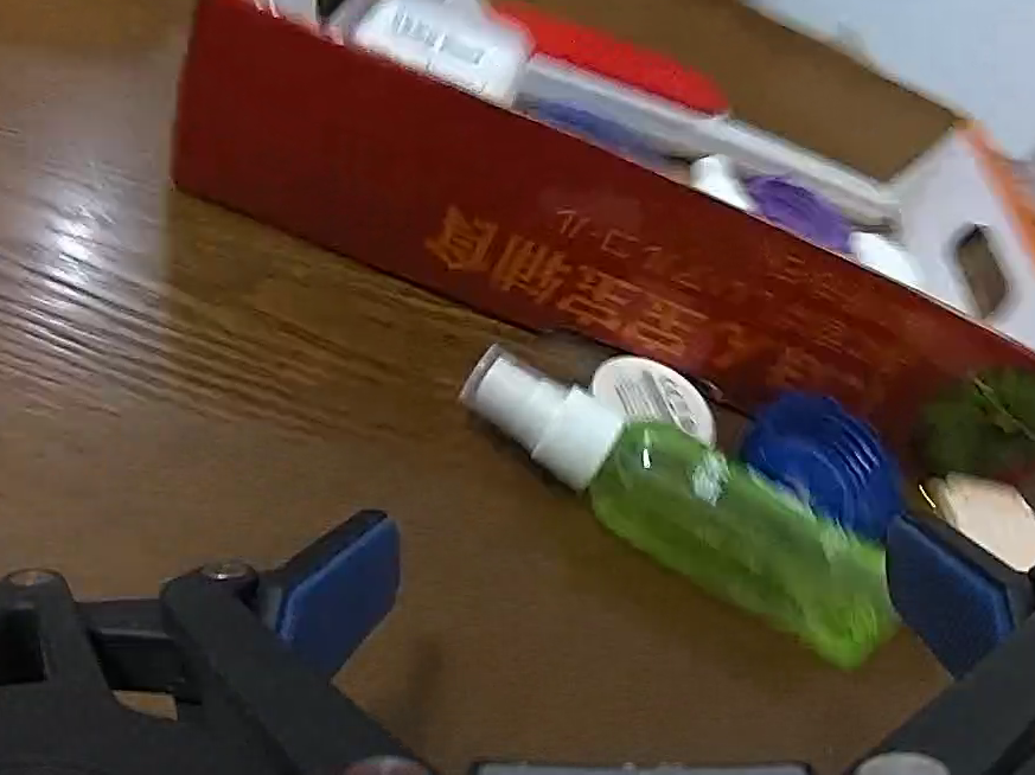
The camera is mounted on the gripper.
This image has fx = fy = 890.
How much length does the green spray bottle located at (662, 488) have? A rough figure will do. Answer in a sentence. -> I'd put the green spray bottle located at (662, 488) at 0.13 meters.
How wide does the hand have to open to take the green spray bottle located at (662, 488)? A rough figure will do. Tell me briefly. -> Something like 0.03 meters.
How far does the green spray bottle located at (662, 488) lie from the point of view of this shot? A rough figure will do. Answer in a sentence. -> Its depth is about 0.23 meters.
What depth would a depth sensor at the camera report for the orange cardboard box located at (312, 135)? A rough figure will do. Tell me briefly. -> About 0.24 meters.
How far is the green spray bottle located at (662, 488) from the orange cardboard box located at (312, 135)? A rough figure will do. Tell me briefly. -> 0.14 meters or so.
